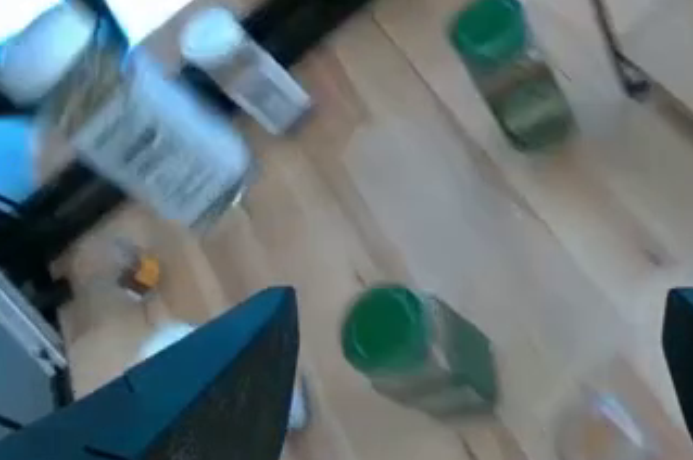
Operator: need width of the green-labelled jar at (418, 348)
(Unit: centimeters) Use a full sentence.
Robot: The breadth of the green-labelled jar at (418, 348) is about 5.2 centimetres.
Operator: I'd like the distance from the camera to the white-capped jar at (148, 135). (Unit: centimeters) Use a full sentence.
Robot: The distance between the lens and the white-capped jar at (148, 135) is 28.5 centimetres.
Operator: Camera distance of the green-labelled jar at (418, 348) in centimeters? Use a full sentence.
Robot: In camera coordinates, the green-labelled jar at (418, 348) has a depth of 31.7 centimetres.
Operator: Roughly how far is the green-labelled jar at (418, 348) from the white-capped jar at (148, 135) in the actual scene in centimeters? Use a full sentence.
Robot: Between the green-labelled jar at (418, 348) and the white-capped jar at (148, 135), the distance is 14.7 centimetres.
